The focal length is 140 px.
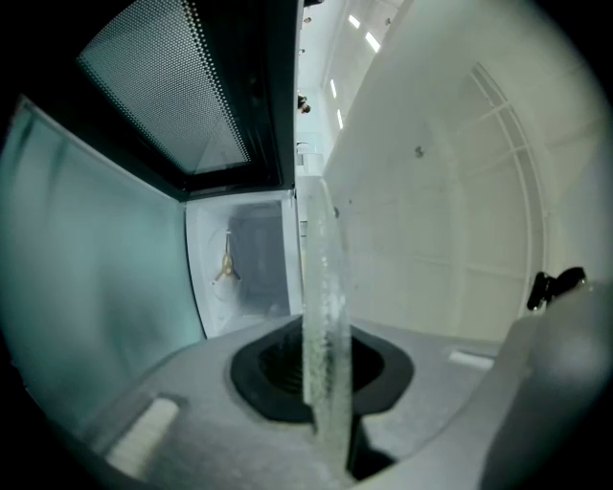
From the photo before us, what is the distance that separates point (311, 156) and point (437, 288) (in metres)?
5.751

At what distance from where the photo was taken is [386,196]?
11.021 ft

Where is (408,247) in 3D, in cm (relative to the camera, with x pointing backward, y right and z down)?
(-283.1, 211.6, 11.1)

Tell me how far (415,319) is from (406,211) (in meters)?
2.404

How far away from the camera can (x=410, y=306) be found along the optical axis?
2740 millimetres

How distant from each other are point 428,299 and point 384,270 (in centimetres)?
145.0

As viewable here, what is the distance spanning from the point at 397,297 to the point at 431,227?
6.174 feet

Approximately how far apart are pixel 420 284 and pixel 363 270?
2157 mm

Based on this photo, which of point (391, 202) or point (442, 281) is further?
point (391, 202)

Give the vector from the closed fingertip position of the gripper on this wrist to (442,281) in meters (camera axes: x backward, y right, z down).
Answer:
(-1.907, 2.312, 0.655)

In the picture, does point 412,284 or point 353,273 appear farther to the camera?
point 353,273

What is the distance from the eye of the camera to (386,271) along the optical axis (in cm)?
357.0

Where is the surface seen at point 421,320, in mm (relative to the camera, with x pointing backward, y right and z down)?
(-2383, 2306, 1639)

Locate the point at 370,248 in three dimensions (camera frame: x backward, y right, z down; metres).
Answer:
(-4.236, 1.778, 0.184)

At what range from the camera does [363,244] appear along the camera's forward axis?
4.561 meters

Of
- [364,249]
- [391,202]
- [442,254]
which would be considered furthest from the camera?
[364,249]

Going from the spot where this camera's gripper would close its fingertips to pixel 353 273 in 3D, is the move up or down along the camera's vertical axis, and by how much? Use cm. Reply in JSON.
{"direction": "down", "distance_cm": 110.3}

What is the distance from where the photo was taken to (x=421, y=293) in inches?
96.75

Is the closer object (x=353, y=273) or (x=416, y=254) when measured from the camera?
(x=416, y=254)

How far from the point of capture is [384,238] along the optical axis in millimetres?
3598

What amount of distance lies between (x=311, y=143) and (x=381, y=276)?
5.415m

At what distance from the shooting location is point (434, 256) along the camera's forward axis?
7.211 ft

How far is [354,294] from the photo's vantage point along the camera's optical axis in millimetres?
5183

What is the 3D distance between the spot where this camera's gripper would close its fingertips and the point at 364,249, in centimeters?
472.4

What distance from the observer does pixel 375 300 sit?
400.2cm

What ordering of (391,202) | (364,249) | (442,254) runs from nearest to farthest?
(442,254) → (391,202) → (364,249)
